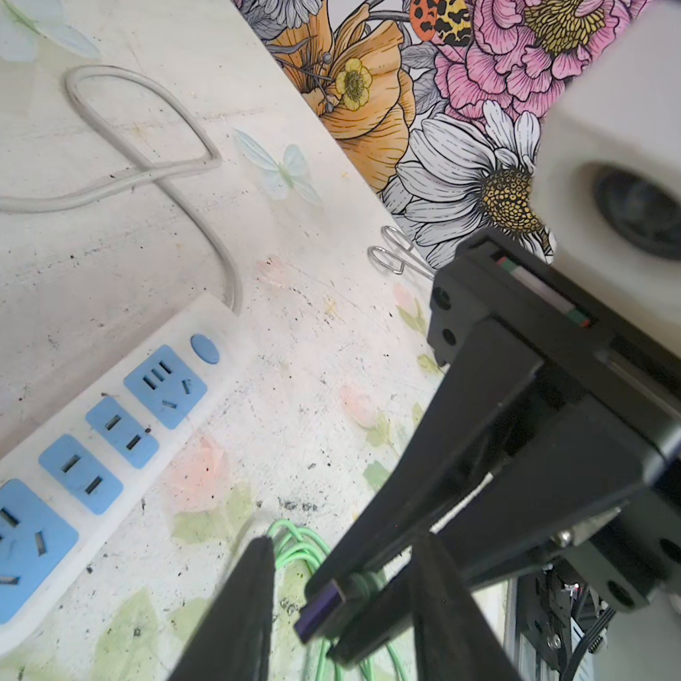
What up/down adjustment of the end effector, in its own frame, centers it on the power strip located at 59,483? The TCP, moving up or down in the gripper's own frame to center on the power strip located at 59,483, needs to go 5.4 cm down.
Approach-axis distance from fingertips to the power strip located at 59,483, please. The power strip located at 59,483 lies ahead of the gripper tips, along the gripper axis, by 7.1 cm.
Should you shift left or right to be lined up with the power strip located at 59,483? Horizontally, the power strip located at 59,483 is offset from the gripper to the left.
